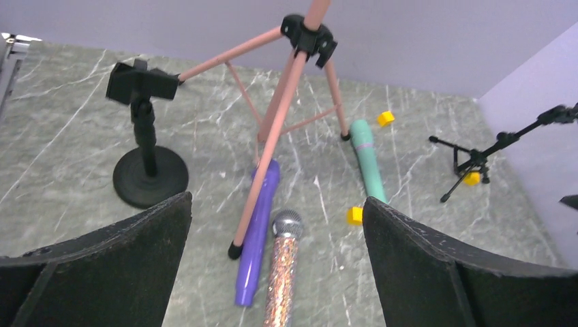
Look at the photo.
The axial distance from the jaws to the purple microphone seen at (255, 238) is 11.5 cm.
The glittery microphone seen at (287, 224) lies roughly 31.6 cm from the fingertips.
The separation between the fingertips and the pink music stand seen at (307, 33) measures 24.9 cm.
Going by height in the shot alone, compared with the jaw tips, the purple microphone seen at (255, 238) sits lower.
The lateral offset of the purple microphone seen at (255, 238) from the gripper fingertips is 4.4 cm to the left.
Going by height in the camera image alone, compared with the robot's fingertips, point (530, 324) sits lower.
